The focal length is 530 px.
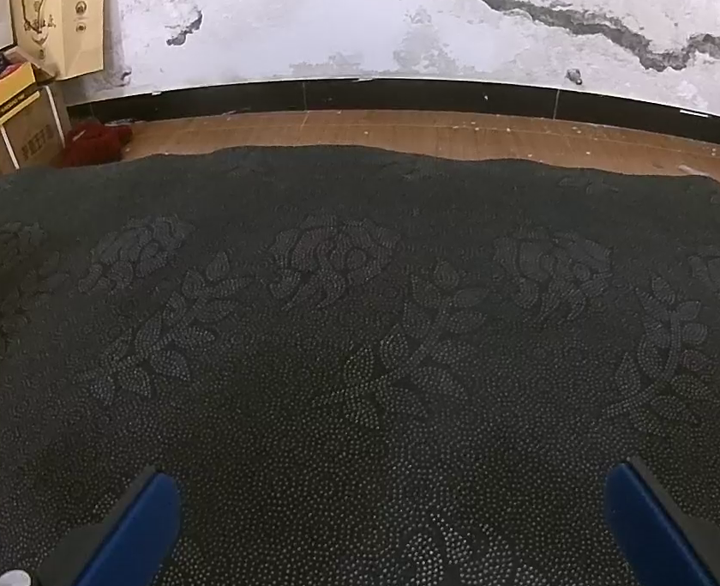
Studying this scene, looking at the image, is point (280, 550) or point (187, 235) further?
point (187, 235)

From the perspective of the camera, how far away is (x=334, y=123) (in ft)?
5.14

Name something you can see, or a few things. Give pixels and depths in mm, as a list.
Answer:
- cloth [435,363]: 309 mm
- wooden floor [393,127]: 1526 mm

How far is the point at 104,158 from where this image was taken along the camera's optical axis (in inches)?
57.58

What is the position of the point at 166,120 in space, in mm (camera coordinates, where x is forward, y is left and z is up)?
(1685, 677, 604)

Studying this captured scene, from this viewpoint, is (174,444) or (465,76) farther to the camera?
(465,76)

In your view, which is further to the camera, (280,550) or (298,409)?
(298,409)

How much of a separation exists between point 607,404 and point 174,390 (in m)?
0.26

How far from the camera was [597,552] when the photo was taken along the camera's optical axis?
0.21 metres

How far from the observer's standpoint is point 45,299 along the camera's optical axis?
1.207 ft

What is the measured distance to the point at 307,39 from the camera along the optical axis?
1480 millimetres

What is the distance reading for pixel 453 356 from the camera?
312 mm

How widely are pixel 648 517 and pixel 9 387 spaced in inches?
14.77

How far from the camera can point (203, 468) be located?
0.26 meters

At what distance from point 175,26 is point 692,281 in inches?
64.42

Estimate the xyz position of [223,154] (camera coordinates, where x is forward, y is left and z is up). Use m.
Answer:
(0.507, 0.138, 0.139)

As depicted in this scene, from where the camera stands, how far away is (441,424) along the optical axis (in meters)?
0.28

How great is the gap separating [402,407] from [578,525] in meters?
0.12
